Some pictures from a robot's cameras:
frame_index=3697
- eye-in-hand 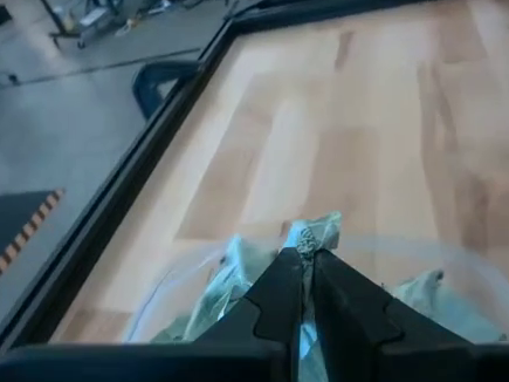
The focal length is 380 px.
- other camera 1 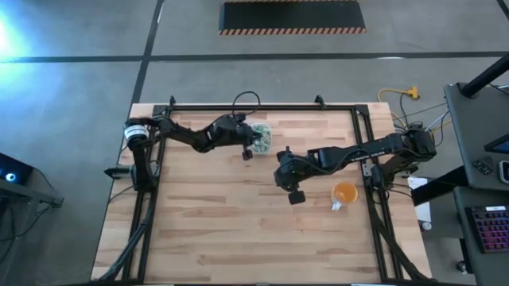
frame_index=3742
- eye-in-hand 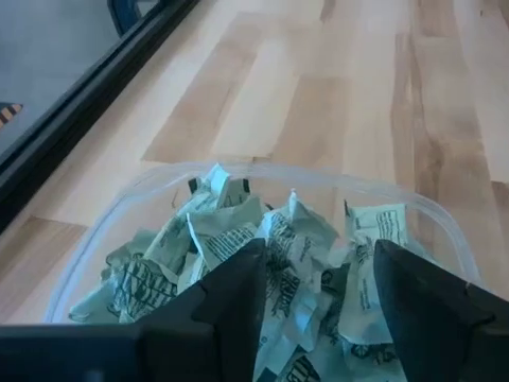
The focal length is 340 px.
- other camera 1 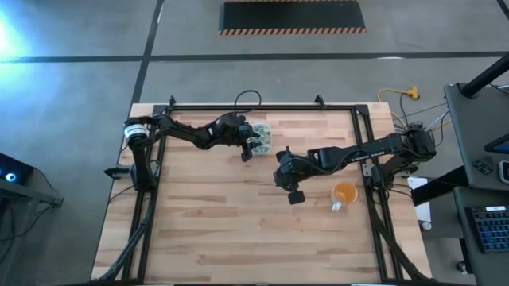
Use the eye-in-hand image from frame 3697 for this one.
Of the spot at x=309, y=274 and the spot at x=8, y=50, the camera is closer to the spot at x=309, y=274.
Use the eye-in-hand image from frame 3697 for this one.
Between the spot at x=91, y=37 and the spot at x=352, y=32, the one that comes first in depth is the spot at x=352, y=32.
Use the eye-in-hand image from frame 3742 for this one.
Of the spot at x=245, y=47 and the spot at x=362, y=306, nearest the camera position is the spot at x=362, y=306.
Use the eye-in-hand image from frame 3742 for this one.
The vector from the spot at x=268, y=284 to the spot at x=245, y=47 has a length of 26cm.
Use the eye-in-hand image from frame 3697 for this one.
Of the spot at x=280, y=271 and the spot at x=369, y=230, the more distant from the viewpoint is the spot at x=369, y=230.
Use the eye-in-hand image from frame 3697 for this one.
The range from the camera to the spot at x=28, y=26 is 470cm.
